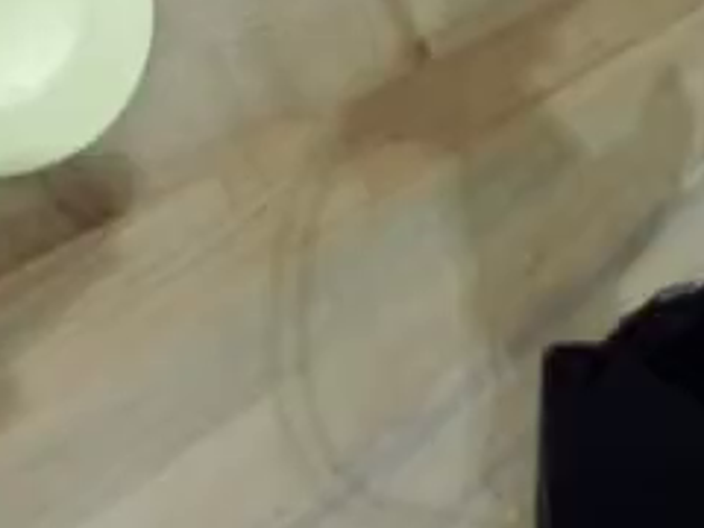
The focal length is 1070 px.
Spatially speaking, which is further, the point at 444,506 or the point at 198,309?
the point at 444,506

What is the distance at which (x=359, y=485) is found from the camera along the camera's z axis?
0.470 metres

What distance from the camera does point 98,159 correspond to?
0.382 meters

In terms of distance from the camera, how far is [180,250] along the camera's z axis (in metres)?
0.404

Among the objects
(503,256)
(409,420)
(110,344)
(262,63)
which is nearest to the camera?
(110,344)

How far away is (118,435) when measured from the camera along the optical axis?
0.394 m

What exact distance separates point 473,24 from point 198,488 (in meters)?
0.239

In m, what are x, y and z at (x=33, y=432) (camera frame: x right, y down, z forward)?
(-0.102, 0.055, 0.374)

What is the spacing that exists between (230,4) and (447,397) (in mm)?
206

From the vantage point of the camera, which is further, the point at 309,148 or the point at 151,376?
the point at 309,148

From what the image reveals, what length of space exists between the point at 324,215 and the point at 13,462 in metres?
0.149

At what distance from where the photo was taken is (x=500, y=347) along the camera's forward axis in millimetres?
525

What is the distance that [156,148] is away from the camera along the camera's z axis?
0.395m

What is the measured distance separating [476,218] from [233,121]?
0.142m

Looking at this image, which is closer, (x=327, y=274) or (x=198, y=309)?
(x=198, y=309)

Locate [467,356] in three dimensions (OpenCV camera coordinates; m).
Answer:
(0.056, 0.044, 0.509)

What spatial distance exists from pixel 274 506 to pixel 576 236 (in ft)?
0.719

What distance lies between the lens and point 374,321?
0.468m

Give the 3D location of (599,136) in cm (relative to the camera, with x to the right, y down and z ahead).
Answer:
(13.4, -6.9, 56.4)

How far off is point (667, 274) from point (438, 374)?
0.196m

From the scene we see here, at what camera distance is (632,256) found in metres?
0.594

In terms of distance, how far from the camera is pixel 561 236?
550mm

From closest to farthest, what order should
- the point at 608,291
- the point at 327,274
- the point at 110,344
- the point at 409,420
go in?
the point at 110,344 < the point at 327,274 < the point at 409,420 < the point at 608,291
